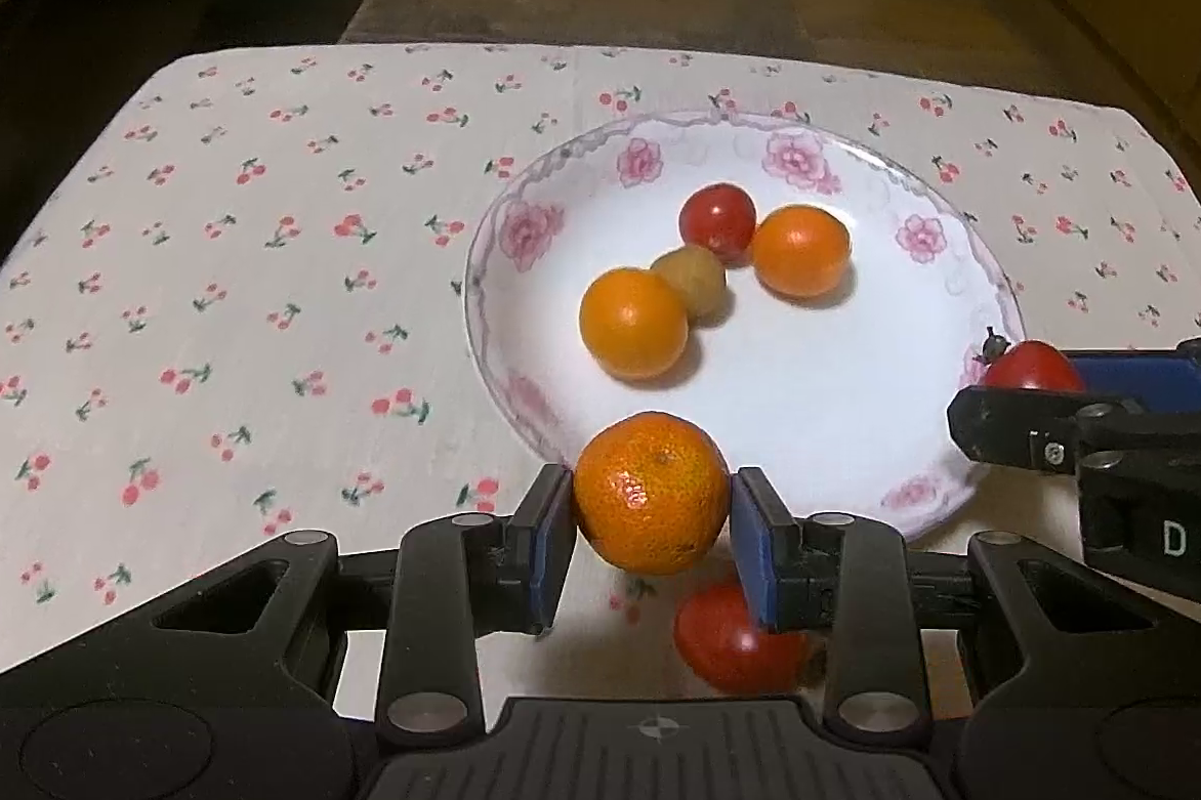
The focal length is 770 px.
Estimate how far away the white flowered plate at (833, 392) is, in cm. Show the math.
Physical size ≈ 17.8 cm
Opposite edges: (472, 246), (976, 358)
Size in pixels = √((976 - 472)² + (358 - 246)²) = 516 px
Depth = focal length × physical size / size in pixels = 770 × 17.8 / 516 = 26.6 cm
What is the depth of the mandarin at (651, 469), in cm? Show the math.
Physical size ≈ 3.3 cm
Opposite edges: (651, 412), (651, 575)
Size in pixels = 575 - 412 = 163 px
Depth = focal length × physical size / size in pixels = 770 × 3.3 / 163 = 15.6 cm
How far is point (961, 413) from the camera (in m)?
0.179
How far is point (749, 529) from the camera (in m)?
0.124
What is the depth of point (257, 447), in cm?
22.3
